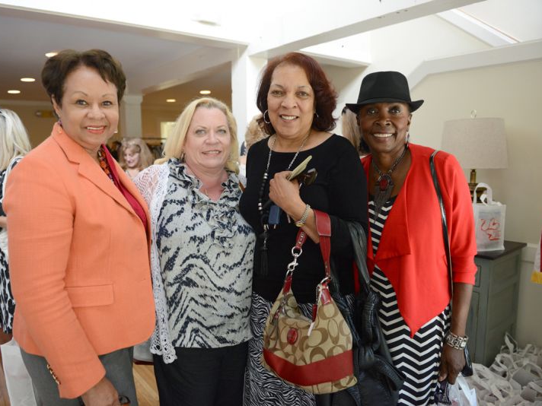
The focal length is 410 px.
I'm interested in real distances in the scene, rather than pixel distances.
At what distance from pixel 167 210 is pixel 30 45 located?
4.46 m

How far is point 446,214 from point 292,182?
0.55m

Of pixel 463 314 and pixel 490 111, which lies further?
pixel 490 111

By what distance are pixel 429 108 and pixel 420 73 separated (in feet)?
1.10

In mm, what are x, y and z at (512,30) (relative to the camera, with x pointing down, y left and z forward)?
(-1401, -1953, 3358)

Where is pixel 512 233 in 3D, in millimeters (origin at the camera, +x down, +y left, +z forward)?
(242, -1895, 3258)

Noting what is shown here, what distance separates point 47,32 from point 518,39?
446 centimetres

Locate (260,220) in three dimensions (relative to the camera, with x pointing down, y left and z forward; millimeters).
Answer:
(64, 37, 1453)

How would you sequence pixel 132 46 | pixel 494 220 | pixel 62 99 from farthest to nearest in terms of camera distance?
pixel 132 46, pixel 494 220, pixel 62 99

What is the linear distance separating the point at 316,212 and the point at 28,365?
97cm

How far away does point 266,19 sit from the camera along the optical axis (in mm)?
4176

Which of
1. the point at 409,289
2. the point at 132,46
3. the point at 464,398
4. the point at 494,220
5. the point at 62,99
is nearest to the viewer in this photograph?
the point at 62,99

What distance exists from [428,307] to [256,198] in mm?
698

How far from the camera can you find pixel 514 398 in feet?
8.52

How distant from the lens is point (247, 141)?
9.55 ft

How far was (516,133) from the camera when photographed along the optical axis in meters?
3.17

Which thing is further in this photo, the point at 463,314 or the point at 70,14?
the point at 70,14

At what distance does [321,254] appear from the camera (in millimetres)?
1400

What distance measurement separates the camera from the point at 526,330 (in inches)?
123

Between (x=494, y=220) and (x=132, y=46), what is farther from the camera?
(x=132, y=46)

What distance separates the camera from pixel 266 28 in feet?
13.5

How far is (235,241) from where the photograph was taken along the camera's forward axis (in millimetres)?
1488

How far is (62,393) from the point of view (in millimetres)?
1045
